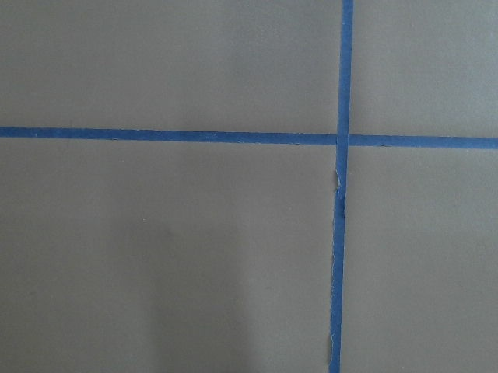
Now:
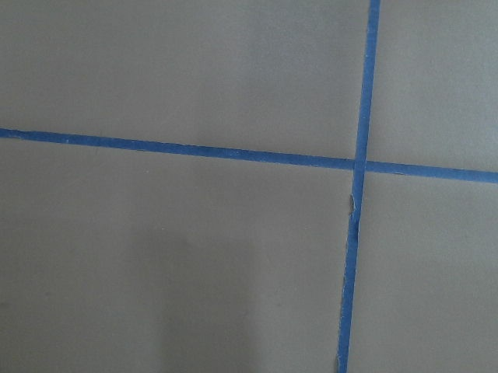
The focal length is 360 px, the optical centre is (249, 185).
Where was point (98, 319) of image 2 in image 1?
[86, 315]
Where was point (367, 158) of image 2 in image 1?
[350, 132]
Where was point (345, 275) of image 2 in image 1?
[333, 253]
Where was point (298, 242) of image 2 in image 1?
[284, 223]
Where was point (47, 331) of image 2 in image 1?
[35, 331]
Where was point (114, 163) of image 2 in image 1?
[88, 155]
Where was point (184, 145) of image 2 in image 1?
[158, 131]
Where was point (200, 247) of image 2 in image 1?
[184, 235]
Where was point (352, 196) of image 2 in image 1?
[336, 172]
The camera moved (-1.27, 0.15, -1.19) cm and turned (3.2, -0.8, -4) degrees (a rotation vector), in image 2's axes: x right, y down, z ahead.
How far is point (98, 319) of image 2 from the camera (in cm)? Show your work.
Match in image 1: (86, 315)
Lens distortion: small
Without the rotation = (86, 315) rotated by (-3.2, 0.8, 4) degrees = (79, 325)
Disparity in x = 79 - 98 = -19 px
Pixels from centre = 79 - 249 = -170 px
Depth = (focal length * move right - pixels from centre * move ahead) / disparity = (360 * (-1.27) - (-170) * (-1.19)) / (-19) = (-457.2 - 202.3) / (-19) = -659.5 / (-19) = 34.7 cm
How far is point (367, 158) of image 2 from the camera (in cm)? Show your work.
Match in image 1: (350, 132)
Lens distortion: small
Without the rotation = (350, 132) rotated by (-3.2, 0.8, 4) degrees = (358, 160)
Disparity in x = 358 - 367 = -9 px, too small to triangulate
Depth ≈ 34.0 cm
